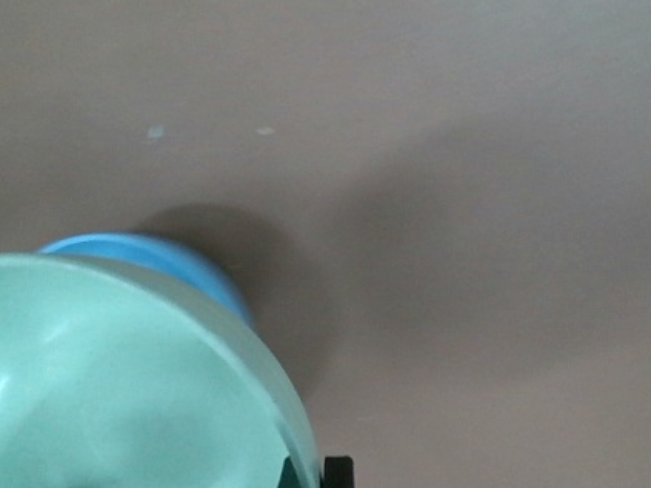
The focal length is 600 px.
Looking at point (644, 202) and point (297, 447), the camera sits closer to point (297, 447).
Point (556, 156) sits 11.3 inches from the camera.
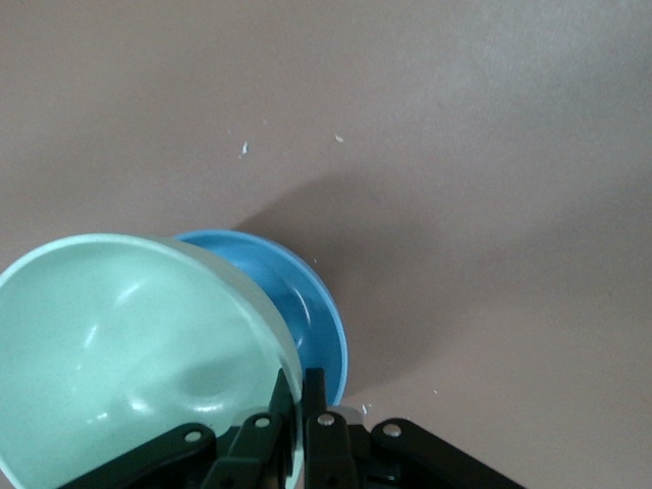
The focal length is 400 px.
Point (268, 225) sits 9.5 inches from the camera.
